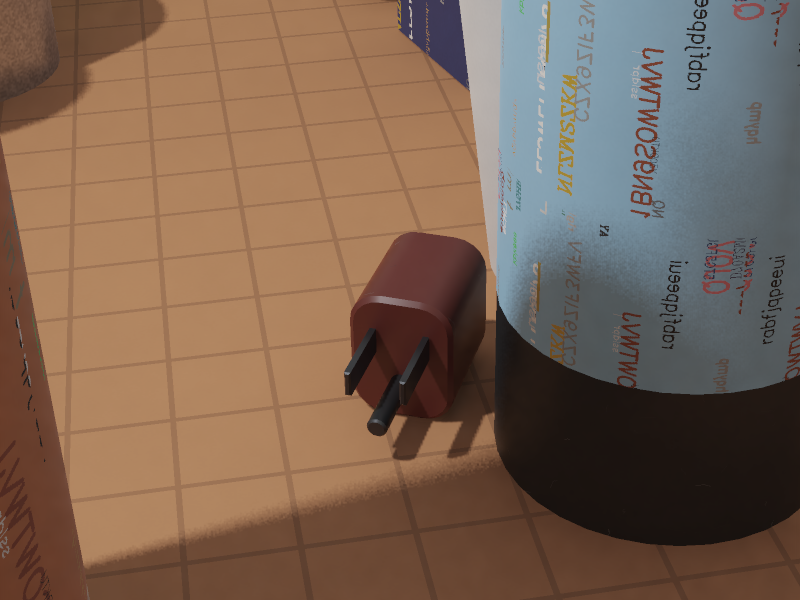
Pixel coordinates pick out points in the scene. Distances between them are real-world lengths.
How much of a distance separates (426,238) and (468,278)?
0.016 meters

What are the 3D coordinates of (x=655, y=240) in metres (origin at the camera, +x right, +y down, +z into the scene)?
(0.047, -0.011, 0.264)

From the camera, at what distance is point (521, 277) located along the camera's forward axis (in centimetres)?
29.2

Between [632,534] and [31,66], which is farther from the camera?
[31,66]

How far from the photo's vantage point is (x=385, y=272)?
1.098ft

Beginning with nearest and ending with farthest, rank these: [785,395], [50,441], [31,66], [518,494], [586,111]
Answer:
1. [50,441]
2. [586,111]
3. [785,395]
4. [518,494]
5. [31,66]

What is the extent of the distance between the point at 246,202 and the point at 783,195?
0.206 meters

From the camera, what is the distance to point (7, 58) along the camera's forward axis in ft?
1.596

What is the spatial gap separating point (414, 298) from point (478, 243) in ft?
0.283

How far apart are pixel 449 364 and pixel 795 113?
10.9 cm

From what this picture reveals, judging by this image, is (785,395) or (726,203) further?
(785,395)

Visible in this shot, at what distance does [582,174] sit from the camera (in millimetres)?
265

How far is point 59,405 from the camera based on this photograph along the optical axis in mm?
349

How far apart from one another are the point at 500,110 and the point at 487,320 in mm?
96

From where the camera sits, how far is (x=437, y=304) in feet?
1.063

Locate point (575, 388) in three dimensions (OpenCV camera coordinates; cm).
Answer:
(3.5, 1.8, 29.1)

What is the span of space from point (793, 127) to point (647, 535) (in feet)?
0.316

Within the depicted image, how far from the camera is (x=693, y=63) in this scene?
244 mm

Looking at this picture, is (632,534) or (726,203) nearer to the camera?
(726,203)

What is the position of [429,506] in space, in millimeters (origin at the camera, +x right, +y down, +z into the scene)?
(6, 45, 315)

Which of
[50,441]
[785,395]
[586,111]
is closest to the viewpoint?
[50,441]

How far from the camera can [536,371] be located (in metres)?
0.298

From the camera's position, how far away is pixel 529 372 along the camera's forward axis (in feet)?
0.986
